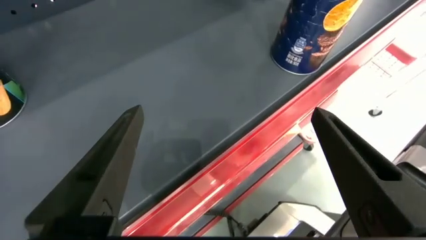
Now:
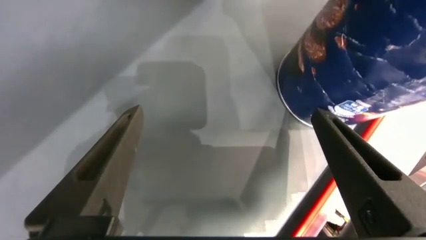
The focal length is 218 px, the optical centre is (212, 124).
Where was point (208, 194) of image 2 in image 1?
[238, 78]
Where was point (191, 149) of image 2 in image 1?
[232, 60]
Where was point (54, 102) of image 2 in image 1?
[167, 33]
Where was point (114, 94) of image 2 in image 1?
[196, 34]
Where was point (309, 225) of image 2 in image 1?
[291, 101]
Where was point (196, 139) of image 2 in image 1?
[235, 56]
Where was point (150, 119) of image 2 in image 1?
[213, 46]
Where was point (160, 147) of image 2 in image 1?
[217, 57]
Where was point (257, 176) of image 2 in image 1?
[265, 75]
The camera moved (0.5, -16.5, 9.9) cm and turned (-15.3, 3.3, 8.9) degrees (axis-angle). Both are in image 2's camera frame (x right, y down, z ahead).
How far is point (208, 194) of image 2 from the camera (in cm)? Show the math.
In image 1: (238, 78)
Lens distortion: small
Without the rotation = (238, 78) rotated by (15.3, -3.3, -8.9) degrees = (214, 10)
Parallax in y = 10 - 194 = -184 px
Pixels from centre = 10 - 124 = -114 px
Depth = (focal length × move down - pixels from centre × move ahead) / parallax = (218 × (-16.5) - (-114) × 9.9) / (-184) = (-3597 - (-1128.6)) / (-184) = -2468.4 / (-184) = 13.4 cm
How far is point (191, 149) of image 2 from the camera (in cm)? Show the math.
In image 1: (232, 60)
Lens distortion: small
Without the rotation = (232, 60) rotated by (15.3, -3.3, -8.9) degrees = (205, -12)
Parallax in y = -12 - 149 = -161 px
Pixels from centre = -12 - 124 = -136 px
Depth = (focal length × move down - pixels from centre × move ahead) / parallax = (218 × (-16.5) - (-136) × 9.9) / (-161) = (-3597 - (-1346.4)) / (-161) = -2250.6 / (-161) = 14.0 cm
